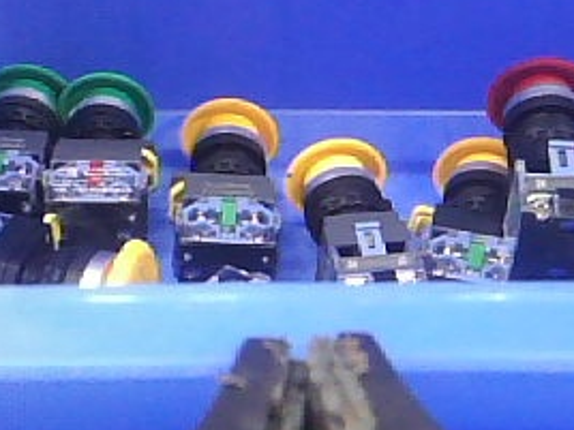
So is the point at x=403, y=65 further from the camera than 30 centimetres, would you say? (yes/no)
yes
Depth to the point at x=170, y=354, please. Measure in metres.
roughly 0.124 metres
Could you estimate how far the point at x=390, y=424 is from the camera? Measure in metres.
roughly 0.091 metres
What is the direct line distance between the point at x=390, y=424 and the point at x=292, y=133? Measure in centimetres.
roughly 35.8 centimetres
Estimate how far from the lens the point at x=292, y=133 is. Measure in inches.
roughly 17.5 inches
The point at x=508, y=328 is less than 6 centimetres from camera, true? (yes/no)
no
